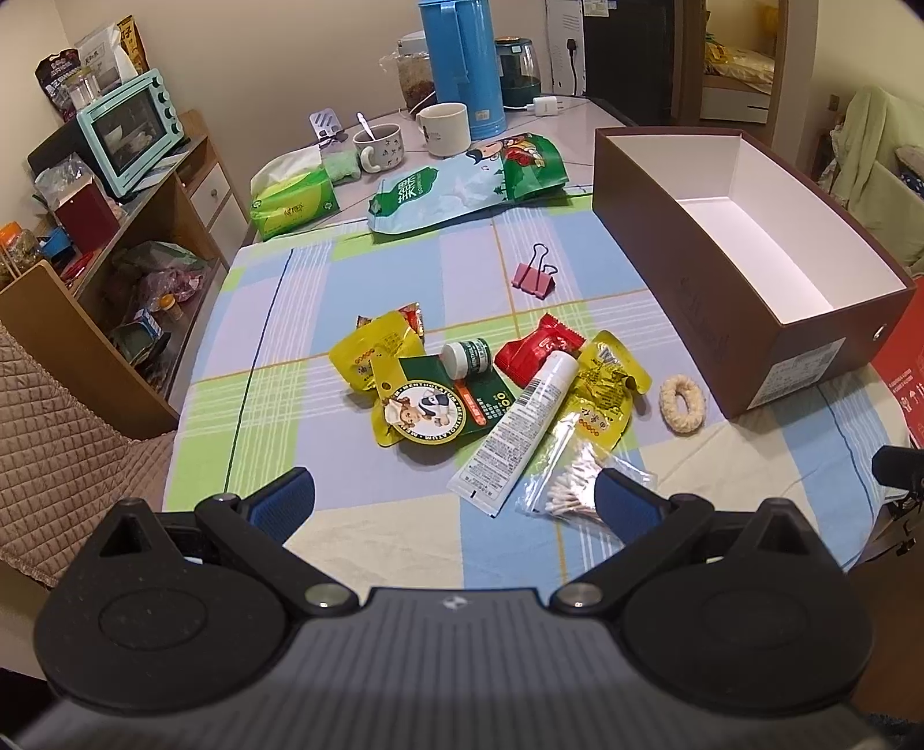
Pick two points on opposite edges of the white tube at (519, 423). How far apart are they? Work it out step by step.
Actual size ≈ 14.0 cm
Edges: (470, 502), (564, 352)
Size in the image = √((564 - 470)² + (502 - 352)²) = 177 px
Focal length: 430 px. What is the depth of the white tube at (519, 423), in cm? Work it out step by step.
Distance = focal length × actual size / size in the image = 430 × 14.0 / 177 = 34.0 cm
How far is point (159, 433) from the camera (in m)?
0.876
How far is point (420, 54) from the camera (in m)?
0.722
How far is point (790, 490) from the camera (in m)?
0.265
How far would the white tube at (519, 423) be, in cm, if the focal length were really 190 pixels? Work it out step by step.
Distance = focal length × actual size / size in the image = 190 × 14.0 / 177 = 15.0 cm
